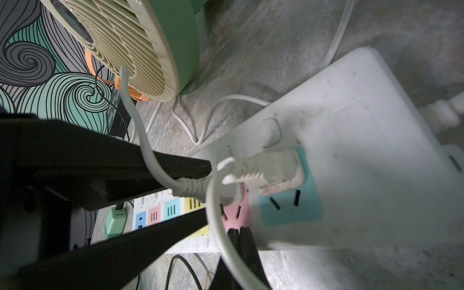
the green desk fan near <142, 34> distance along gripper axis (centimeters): 11.0
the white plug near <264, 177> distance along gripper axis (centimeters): 0.7
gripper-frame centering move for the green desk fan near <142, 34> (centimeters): left 8.7 and up 10.4
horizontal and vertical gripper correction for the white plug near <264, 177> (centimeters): right 1.5 and up 3.4
